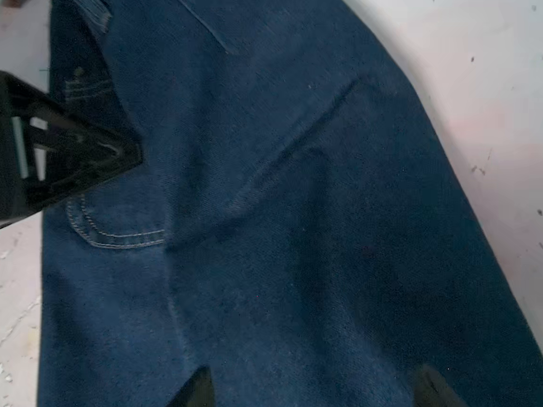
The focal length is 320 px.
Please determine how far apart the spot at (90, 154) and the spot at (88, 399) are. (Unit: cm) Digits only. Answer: 14.5
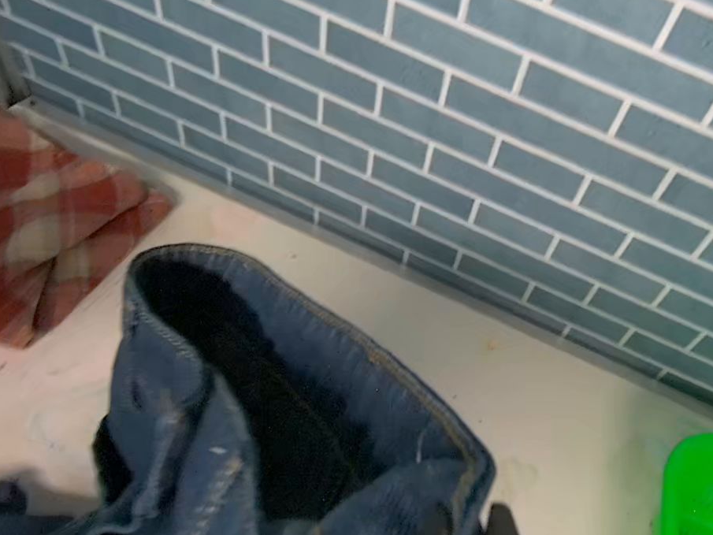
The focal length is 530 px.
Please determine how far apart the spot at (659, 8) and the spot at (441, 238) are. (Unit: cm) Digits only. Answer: 33.1
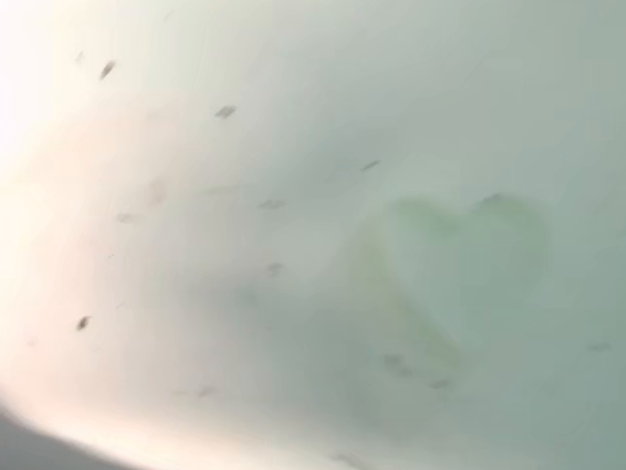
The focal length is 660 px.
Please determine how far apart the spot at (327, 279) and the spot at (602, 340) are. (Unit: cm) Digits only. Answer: 5.4
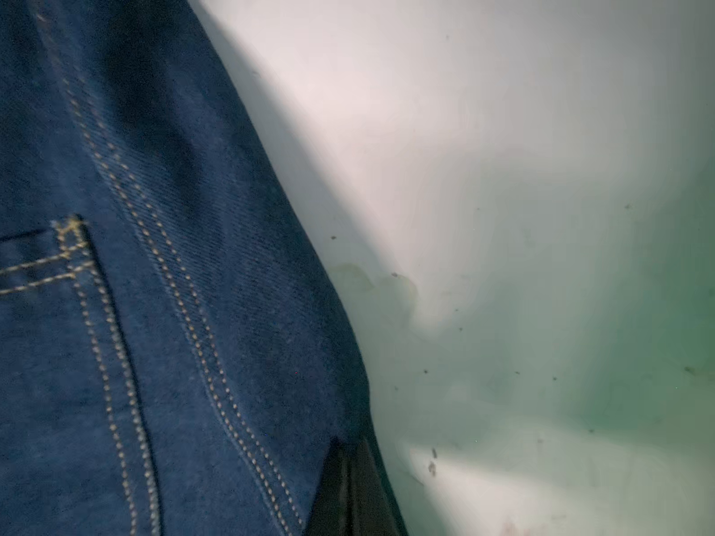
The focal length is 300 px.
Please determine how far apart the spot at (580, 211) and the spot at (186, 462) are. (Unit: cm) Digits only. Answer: 15.8
